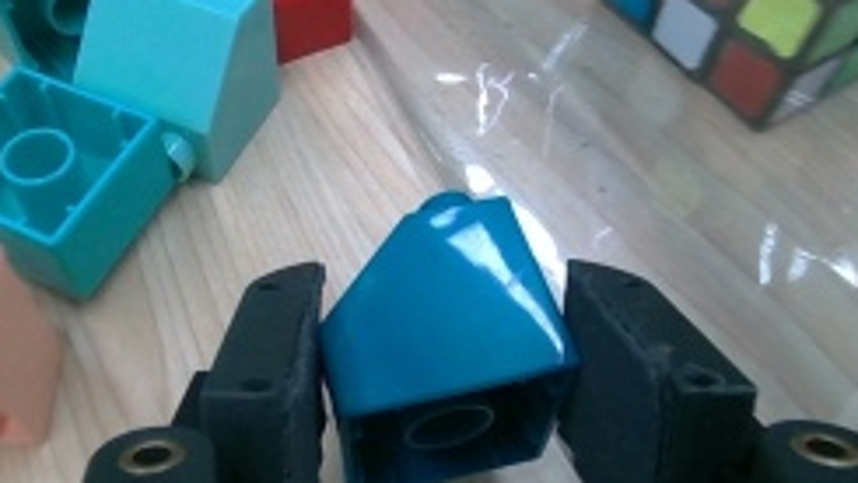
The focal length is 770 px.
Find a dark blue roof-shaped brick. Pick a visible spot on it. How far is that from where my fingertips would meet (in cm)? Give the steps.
Where the fingertips would meet: at (441, 314), depth ≈ 11.2 cm
Dark blue roof-shaped brick: at (446, 330), depth ≈ 8.4 cm
Ahead = object depth - fingertip depth = 8.4 - 11.2 = -2.8 cm
Right of the fingertips ≈ -0.2 cm
Down from the fingertips ≈ 0.0 cm
Distance = √(ahead² + right² + down²) = √((-2.8)² + (-0.2)² + 0.0²) = 2.8 cm
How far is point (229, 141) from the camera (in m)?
0.158
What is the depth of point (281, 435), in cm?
6.9
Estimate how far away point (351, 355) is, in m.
0.084
